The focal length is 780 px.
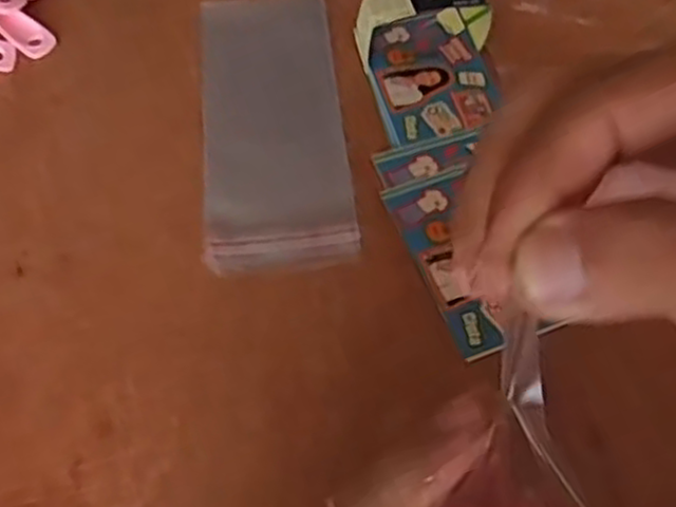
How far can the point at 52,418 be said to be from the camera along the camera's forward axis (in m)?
0.32

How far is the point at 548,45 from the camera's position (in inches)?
17.01

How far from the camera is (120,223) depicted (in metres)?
0.38

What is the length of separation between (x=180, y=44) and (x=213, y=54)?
0.02 metres

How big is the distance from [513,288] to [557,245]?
0.036 feet

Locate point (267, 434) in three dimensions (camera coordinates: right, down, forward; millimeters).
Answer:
(-29, 74, 315)

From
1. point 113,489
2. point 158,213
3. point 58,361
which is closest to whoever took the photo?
point 113,489

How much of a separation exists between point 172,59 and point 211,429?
8.67 inches

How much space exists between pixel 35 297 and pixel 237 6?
0.687 ft

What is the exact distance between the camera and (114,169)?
0.40 m

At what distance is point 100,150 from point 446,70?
0.19 meters

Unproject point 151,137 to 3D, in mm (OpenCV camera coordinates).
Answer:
(-98, -60, 407)

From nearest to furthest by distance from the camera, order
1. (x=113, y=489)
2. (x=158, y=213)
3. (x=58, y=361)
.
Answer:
(x=113, y=489) → (x=58, y=361) → (x=158, y=213)

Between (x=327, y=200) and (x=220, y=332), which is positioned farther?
(x=327, y=200)

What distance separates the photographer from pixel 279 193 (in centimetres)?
38.3

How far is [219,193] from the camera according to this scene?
383mm

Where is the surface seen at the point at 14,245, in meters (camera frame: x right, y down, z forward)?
(-0.156, -0.003, 0.373)

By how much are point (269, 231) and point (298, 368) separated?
2.85 inches

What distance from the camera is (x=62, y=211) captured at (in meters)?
0.38

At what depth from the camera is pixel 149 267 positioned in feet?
1.19

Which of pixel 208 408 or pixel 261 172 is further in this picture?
pixel 261 172

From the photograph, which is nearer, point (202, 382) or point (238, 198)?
point (202, 382)

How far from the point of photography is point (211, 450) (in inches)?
12.30
